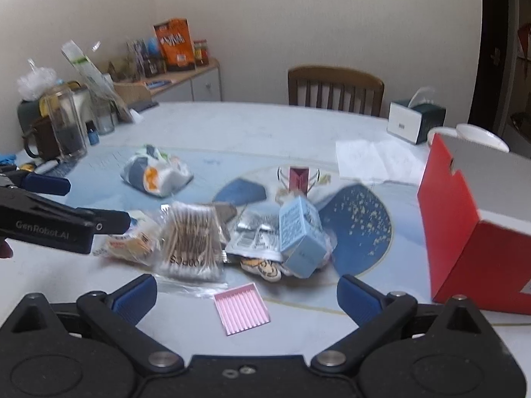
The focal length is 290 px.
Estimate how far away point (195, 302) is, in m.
0.264
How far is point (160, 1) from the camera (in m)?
1.153
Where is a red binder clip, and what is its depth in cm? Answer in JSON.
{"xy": [298, 179], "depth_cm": 34.6}
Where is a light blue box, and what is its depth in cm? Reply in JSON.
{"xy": [300, 236], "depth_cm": 24.6}
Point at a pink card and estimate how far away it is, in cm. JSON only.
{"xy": [241, 308], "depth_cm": 25.6}
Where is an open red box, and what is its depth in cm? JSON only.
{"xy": [484, 239], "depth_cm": 17.8}
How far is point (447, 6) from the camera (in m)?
0.780
